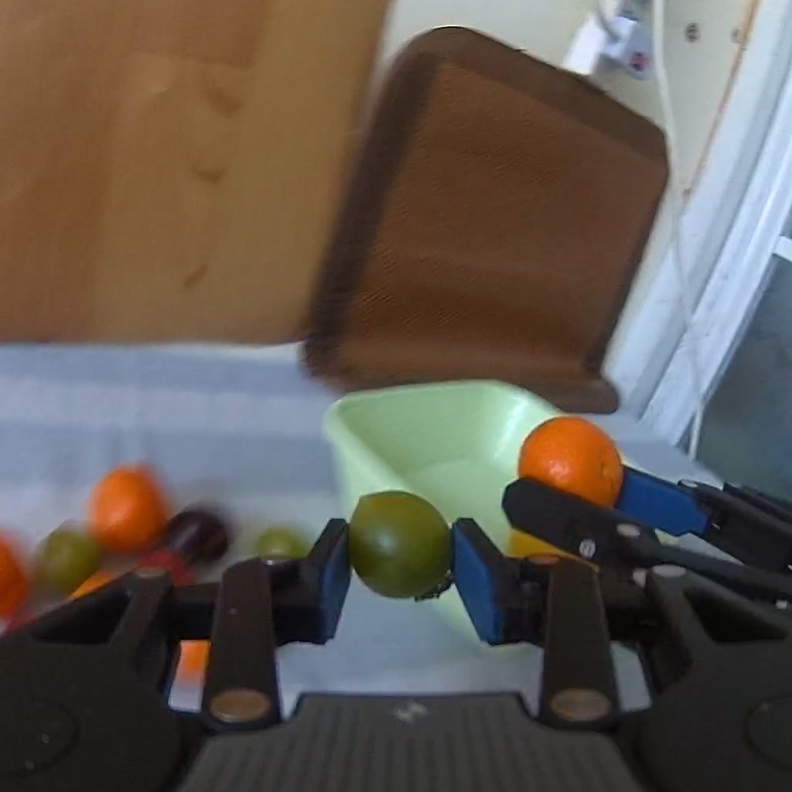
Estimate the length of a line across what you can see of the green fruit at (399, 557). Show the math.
Physical span ≈ 2.6 cm
Opposite edges: (399, 491), (399, 597)
Apparent span = 597 - 491 = 106 px
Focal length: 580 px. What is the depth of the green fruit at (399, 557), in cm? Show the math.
Depth = focal length · physical span / apparent span = 580 · 2.6 / 106 = 14.2 cm
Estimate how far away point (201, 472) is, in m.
0.302
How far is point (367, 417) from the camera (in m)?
0.324
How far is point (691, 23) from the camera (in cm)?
48.4
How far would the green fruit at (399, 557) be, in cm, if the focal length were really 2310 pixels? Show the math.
Depth = focal length · physical span / apparent span = 2310 · 2.6 / 106 = 56.7 cm
